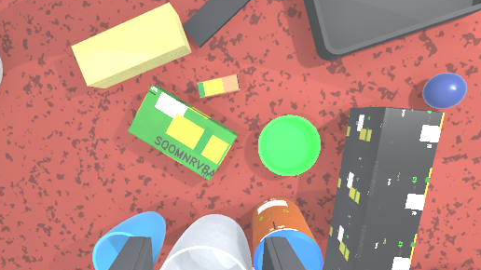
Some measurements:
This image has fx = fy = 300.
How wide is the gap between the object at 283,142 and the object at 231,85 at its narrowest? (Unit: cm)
5.3cm
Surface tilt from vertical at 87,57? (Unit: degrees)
90°
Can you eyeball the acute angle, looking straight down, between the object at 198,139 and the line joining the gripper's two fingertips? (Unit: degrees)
30°
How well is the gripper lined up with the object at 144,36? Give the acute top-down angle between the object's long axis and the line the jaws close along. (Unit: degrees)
21°
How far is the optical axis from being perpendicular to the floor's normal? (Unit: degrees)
85°
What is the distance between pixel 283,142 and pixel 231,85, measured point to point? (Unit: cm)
9.8cm
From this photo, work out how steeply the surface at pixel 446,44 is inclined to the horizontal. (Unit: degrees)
0°
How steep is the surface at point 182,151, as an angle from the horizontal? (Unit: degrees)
0°
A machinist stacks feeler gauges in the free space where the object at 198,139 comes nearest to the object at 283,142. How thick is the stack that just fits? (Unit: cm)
2.6cm
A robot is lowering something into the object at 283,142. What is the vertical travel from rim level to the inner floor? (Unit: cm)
1.9cm
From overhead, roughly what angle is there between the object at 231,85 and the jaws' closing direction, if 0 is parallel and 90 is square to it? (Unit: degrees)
12°
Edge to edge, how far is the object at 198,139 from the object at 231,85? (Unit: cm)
1.5cm
